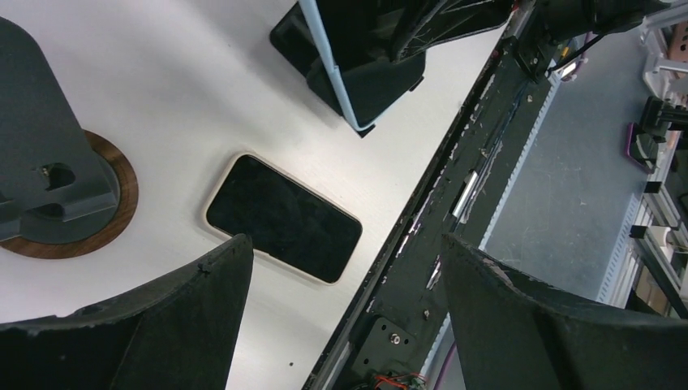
forward distance from fingertips along the gripper's pointing direction to the phone (millimetres)	111
L/R of the phone w.r.t. gripper	left
